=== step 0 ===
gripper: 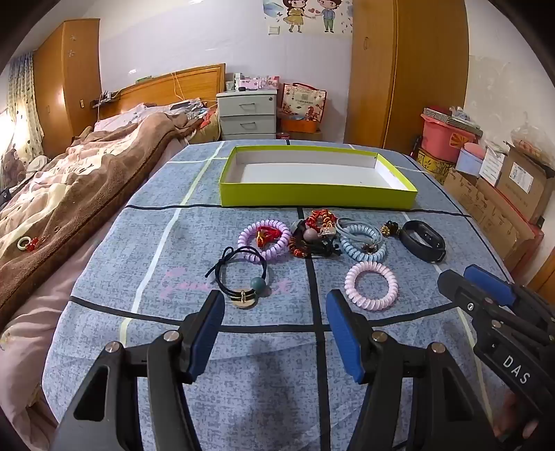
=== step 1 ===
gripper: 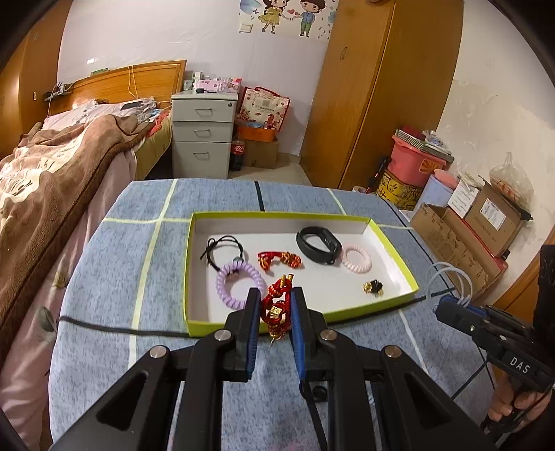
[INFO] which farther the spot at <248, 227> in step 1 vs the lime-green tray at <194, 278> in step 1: the spot at <248, 227> in step 1
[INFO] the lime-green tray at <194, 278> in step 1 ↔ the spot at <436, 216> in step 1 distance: 79.6 centimeters
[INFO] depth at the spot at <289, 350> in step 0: 13.3 centimeters
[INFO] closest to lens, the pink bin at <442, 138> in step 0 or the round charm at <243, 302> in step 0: the round charm
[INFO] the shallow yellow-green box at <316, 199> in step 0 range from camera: 25.9 centimeters
